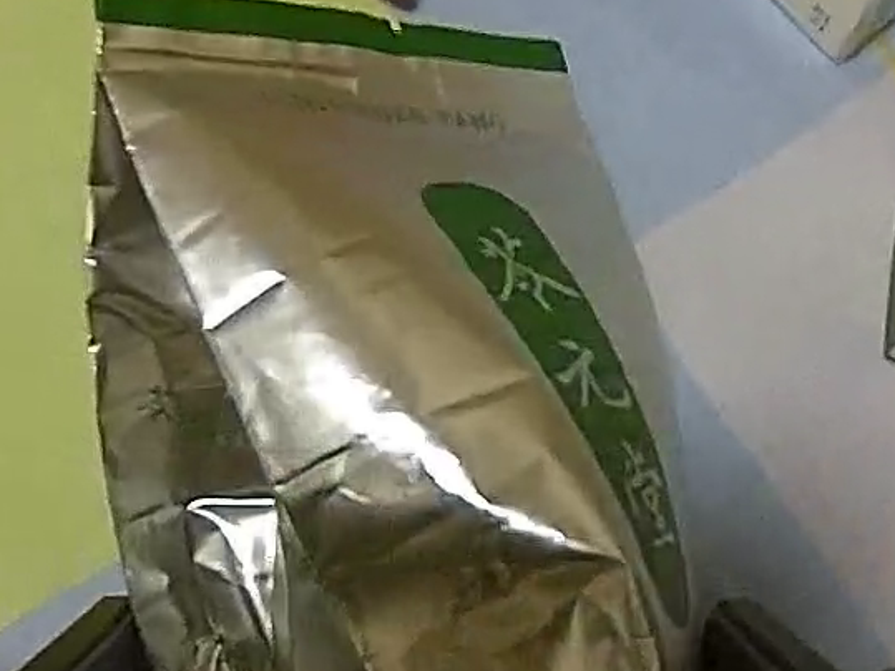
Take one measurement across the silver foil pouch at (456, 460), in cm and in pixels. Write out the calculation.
Actual size ~ 6.4 cm
Opposite edges: (106, 487), (669, 444)
Size in the image = sqrt((669 - 106)**2 + (487 - 444)**2) = 565 px
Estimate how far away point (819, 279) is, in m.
0.195
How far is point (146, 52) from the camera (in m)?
0.137
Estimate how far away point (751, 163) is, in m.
0.200
